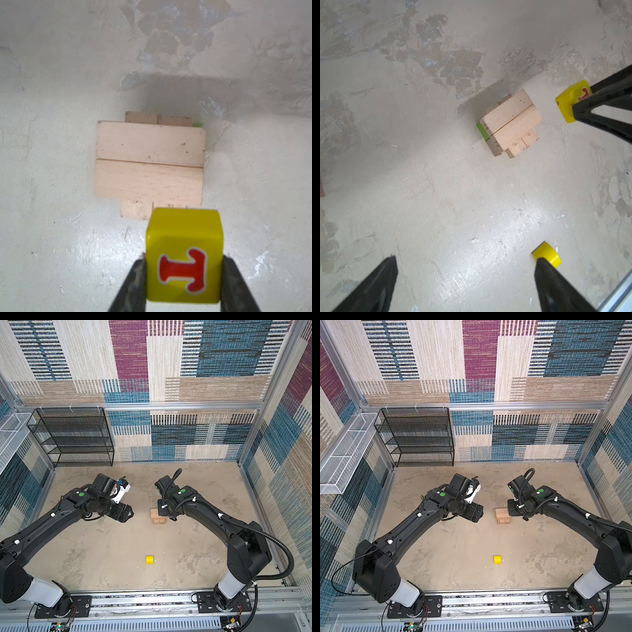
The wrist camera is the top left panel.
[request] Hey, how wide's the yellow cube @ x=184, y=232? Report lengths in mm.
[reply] Probably around 28 mm.
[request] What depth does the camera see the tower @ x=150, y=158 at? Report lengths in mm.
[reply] The camera is 163 mm from the tower @ x=150, y=158.
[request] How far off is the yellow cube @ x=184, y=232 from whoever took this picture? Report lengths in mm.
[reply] Roughly 90 mm.
